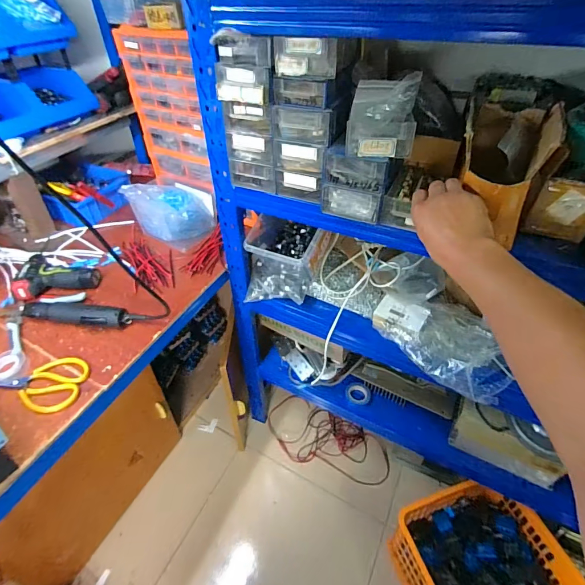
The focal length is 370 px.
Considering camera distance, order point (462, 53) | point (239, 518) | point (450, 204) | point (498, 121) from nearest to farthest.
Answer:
point (450, 204)
point (498, 121)
point (462, 53)
point (239, 518)

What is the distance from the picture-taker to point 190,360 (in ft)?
4.637

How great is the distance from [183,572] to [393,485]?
2.092 feet

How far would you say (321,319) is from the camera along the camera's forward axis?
2.977 ft

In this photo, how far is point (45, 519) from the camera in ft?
3.101

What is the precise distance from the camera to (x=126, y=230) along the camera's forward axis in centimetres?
93.9

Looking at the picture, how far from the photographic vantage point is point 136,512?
3.676 ft

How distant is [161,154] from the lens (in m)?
0.986

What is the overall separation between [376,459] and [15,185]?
1.298 meters

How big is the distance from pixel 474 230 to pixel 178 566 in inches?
44.99

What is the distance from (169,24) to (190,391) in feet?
3.760

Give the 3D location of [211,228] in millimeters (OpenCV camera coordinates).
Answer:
(-217, -175, 958)

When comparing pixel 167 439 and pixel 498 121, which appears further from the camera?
pixel 167 439

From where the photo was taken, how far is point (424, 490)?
3.893 feet

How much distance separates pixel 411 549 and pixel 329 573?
11.56 inches

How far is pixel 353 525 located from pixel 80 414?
87.0 cm

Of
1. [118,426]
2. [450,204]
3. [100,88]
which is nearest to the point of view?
[450,204]

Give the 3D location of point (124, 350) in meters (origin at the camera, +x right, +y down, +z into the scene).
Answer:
(-0.317, 0.105, 0.696)

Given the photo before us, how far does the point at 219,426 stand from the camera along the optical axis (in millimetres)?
1330

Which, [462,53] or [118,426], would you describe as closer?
[462,53]

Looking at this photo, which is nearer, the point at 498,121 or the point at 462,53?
the point at 498,121

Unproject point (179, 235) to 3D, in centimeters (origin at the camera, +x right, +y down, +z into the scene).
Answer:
(-28.5, -14.8, 90.8)

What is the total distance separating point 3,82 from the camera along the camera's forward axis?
31.71 inches
